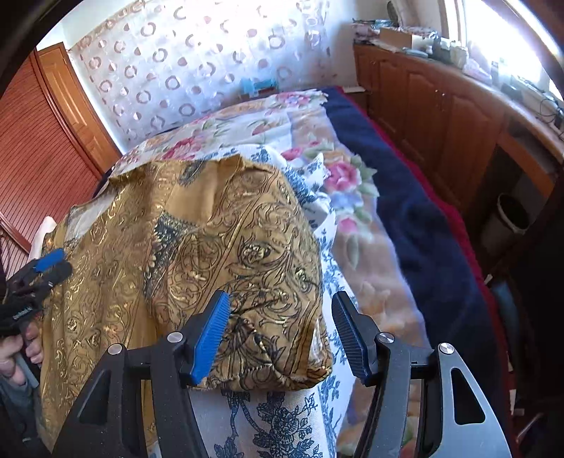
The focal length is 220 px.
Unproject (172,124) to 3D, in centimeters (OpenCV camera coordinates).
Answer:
(-96.8, -106.2, 163.7)

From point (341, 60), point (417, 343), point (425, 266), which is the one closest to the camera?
point (417, 343)

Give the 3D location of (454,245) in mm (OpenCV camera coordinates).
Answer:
(402, 8, 387)

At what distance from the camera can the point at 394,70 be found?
35.92 inches

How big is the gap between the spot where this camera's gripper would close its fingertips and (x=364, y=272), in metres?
0.337

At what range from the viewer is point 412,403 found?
23.8 centimetres

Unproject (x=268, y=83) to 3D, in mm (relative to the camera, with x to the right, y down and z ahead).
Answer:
(-83, -1240, 1411)

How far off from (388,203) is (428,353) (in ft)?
1.676

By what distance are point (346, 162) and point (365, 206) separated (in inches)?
7.68

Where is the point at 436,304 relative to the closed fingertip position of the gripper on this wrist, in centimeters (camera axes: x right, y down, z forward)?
(30.2, 8.5, 20.4)

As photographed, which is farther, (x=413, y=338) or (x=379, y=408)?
(x=413, y=338)

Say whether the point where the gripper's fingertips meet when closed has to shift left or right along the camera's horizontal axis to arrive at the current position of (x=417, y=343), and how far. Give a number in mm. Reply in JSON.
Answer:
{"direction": "right", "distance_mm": 245}

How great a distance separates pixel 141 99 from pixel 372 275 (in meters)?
2.135

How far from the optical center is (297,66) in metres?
1.357

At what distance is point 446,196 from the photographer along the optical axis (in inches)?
37.39

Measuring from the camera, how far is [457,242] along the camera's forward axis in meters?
0.388

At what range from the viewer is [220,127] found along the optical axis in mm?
994

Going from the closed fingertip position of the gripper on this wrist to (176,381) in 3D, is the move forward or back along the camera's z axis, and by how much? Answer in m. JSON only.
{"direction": "back", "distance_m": 0.076}

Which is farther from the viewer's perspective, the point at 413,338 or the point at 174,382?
the point at 413,338

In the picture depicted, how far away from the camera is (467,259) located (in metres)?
0.359

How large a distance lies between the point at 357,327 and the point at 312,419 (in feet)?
0.276

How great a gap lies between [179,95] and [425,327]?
210.8 centimetres

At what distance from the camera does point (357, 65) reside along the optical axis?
1.313 meters

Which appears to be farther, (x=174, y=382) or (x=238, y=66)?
(x=238, y=66)

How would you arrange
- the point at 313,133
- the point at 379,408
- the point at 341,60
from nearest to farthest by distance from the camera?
the point at 379,408
the point at 313,133
the point at 341,60

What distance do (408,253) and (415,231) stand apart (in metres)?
0.066

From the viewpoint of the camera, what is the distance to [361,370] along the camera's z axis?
68 millimetres
